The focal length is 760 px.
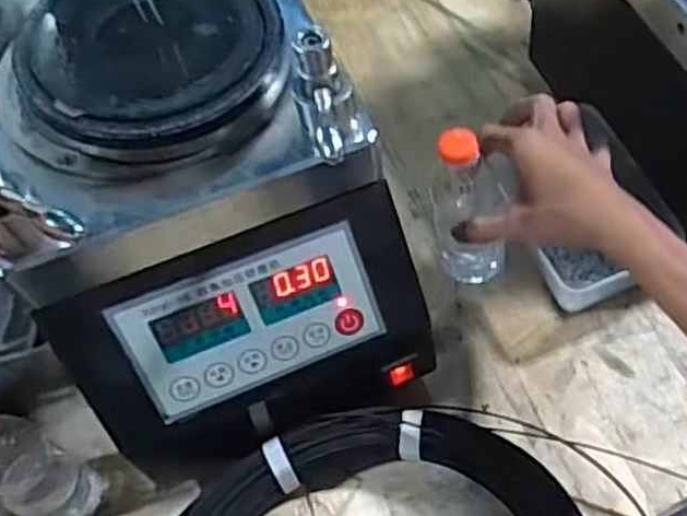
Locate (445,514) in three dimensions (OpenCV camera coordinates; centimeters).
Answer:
(7.8, 19.6, 56.4)

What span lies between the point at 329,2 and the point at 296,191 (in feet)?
1.539

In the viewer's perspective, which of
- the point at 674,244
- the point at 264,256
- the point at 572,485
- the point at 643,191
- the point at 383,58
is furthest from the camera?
the point at 383,58

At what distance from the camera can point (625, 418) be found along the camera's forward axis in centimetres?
57.8

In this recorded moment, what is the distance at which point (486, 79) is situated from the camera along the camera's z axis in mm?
793

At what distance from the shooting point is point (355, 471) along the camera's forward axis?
0.592 metres

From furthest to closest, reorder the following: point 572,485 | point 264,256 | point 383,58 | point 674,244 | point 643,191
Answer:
point 383,58 > point 643,191 > point 572,485 > point 264,256 > point 674,244

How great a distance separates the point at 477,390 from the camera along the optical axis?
24.14 inches

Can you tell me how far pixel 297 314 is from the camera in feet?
1.685

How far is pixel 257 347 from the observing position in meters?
0.514

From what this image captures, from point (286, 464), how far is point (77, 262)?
200mm

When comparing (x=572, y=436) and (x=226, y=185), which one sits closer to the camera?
(x=226, y=185)

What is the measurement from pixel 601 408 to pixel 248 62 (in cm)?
36.9

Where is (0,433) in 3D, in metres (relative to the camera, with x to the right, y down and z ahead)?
(-0.208, 0.113, 0.530)

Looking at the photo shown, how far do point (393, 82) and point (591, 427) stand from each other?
1.360ft

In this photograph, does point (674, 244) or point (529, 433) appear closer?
point (674, 244)

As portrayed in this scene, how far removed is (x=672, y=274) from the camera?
0.416m

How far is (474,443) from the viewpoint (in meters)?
0.544

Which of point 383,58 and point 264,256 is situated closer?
point 264,256

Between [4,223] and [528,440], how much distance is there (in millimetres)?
381

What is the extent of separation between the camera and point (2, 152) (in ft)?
1.589

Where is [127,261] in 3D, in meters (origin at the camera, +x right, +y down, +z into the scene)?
(-0.119, 0.004, 0.477)

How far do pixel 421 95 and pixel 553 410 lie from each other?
36.3 cm
